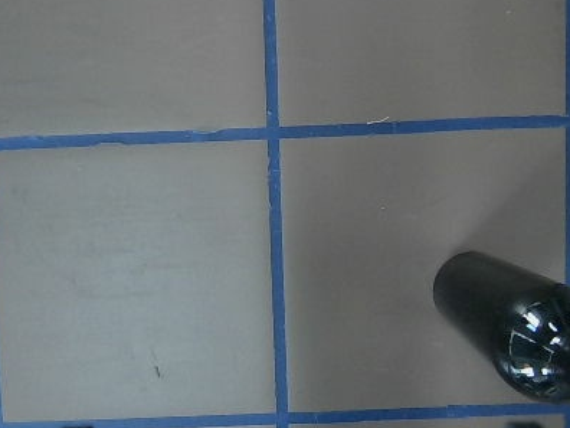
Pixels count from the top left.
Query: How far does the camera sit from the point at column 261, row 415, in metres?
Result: Its depth is about 0.564 metres.
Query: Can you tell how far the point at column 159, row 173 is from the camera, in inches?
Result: Roughly 21.2 inches.
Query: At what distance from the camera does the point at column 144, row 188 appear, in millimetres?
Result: The camera is 540 millimetres from the point at column 144, row 188.
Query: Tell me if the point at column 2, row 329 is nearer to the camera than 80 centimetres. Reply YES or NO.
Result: YES.
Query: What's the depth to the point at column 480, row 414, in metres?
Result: I'd estimate 0.573 metres.
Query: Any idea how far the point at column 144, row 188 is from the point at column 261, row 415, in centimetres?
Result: It's about 21.4 centimetres.
